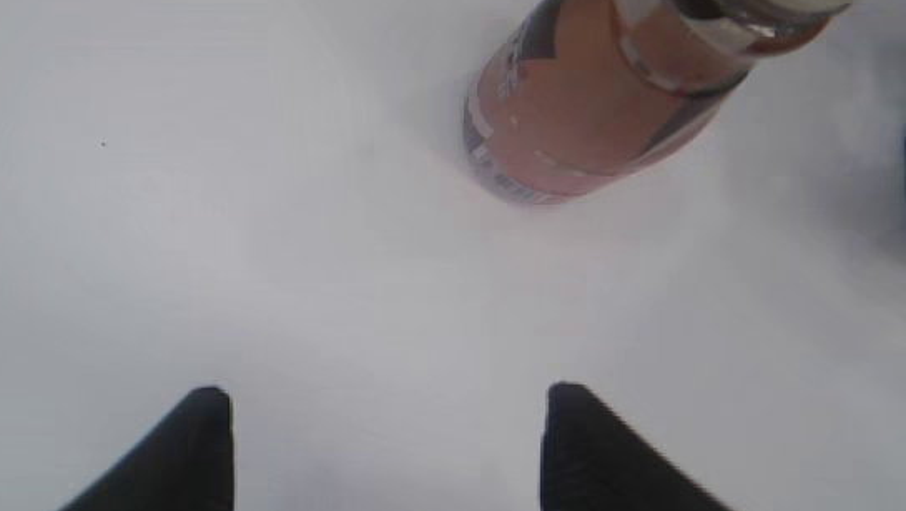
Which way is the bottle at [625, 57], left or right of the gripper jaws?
Right.
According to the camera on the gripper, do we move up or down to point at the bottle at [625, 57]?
Up.
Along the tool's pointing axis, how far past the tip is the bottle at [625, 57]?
3.5 inches.
